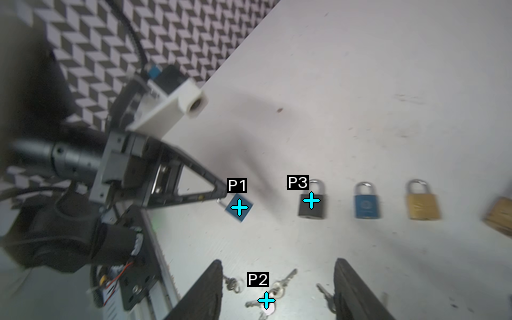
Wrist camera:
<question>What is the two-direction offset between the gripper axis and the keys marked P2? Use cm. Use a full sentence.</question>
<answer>In the wrist camera view, aligning the jaws with the keys marked P2 takes a move of 0.9 centimetres to the left and 13.7 centimetres down.</answer>
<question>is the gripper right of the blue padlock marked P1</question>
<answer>yes</answer>
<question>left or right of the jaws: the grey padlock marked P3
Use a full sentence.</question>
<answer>Horizontally, the grey padlock marked P3 is offset from the gripper to the right.</answer>
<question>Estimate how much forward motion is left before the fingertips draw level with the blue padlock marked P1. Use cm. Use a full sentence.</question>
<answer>Only counting the approach direction, the blue padlock marked P1 is forward of the fingertip plane by 10.3 centimetres.</answer>
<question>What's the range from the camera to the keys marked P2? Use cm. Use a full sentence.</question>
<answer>Judging by eye, the keys marked P2 is 21.0 centimetres from the camera.</answer>
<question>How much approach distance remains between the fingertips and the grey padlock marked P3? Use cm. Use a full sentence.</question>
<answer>The gripper's remaining advance to be level with the grey padlock marked P3 is 12.6 centimetres.</answer>
